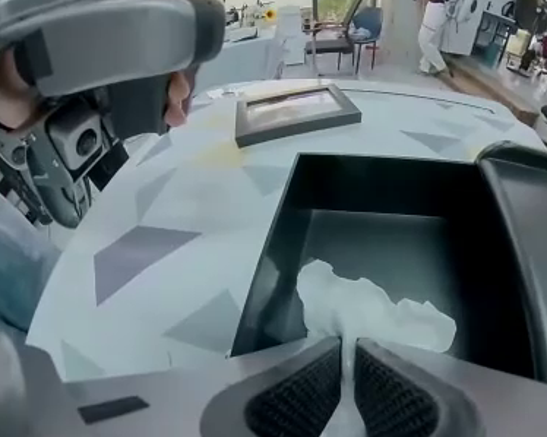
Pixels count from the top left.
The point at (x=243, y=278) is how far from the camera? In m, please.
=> 0.159m
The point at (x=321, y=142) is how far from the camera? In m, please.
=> 0.243m
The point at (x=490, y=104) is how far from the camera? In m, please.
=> 0.250m
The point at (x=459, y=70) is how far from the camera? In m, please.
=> 1.915m
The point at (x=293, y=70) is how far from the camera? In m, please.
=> 2.838m
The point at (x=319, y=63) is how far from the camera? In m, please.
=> 2.767m
